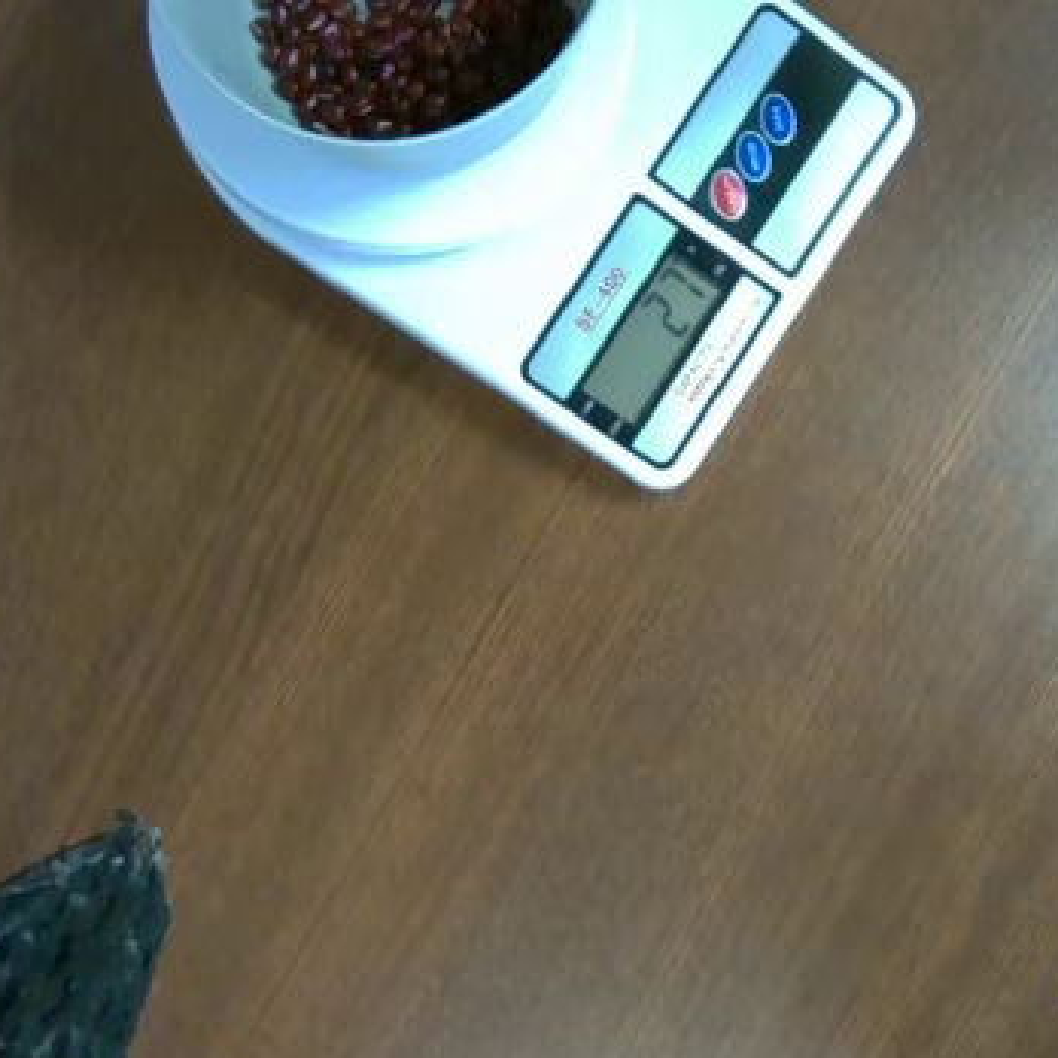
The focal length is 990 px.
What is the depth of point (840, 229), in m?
0.314
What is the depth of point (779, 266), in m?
0.312
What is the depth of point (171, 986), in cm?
31.3
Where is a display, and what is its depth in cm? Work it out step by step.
Position in the image: (682, 293)
Endpoints: (607, 405), (698, 269)
Span in pixels = √((698 − 607)² + (405 − 269)²) = 164 px
True span ≈ 5.2 cm
Depth = focal length × true span / span in pixels = 990 × 5.2 / 164 = 31.4 cm
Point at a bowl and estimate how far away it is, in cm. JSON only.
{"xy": [372, 156], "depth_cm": 25.5}
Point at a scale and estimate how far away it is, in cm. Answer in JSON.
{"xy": [600, 262], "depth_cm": 30.4}
